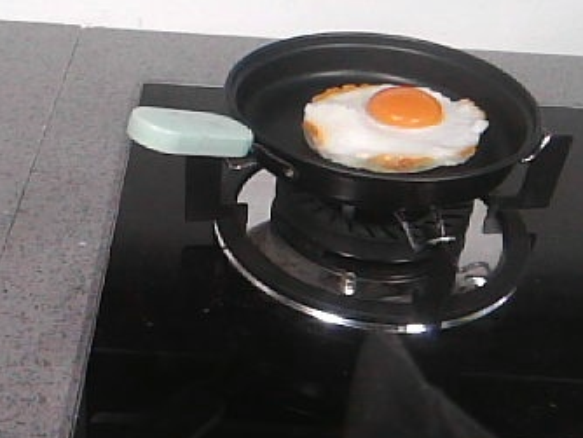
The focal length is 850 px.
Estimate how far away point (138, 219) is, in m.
0.511
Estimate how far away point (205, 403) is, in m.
0.397
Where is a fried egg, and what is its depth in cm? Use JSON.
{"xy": [365, 126], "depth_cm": 45.6}
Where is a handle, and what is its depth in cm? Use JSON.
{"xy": [164, 130], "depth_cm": 36.2}
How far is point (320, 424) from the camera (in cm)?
38.9
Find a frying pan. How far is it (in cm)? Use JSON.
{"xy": [273, 82], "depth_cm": 50.2}
